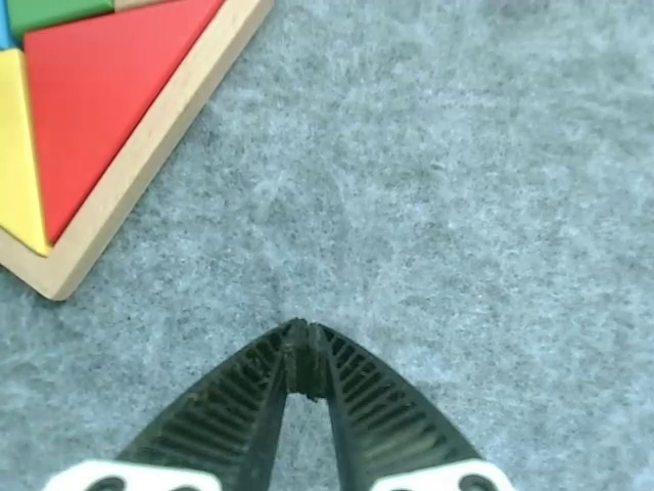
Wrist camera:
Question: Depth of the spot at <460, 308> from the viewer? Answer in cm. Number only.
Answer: 13.9

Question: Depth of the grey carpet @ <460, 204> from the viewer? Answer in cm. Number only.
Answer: 14.2

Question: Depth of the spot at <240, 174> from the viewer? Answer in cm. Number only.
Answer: 14.8

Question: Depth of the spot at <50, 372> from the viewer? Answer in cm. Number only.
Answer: 14.7

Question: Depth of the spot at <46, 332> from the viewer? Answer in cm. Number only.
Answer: 14.8

